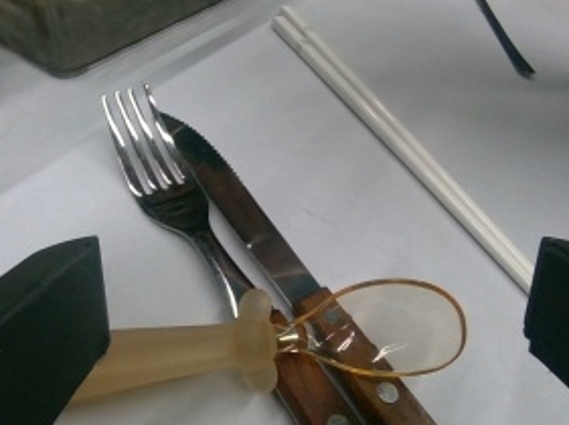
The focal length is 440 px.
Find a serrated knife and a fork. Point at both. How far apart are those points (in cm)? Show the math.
Serrated knife: at (395, 419), depth ~ 11.4 cm
Fork: at (169, 195), depth ~ 16.2 cm
Difference in the image plane ~ 9.3 cm
Depth difference = 16.2 - 11.4 = 4.8 cm
Total distance = sqrt(difference in the image plane**2 + depth difference**2) = sqrt(9.3**2 + 4.8**2) = 10.5 cm
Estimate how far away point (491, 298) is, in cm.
15.9
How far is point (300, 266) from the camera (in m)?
0.148
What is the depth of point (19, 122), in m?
0.179
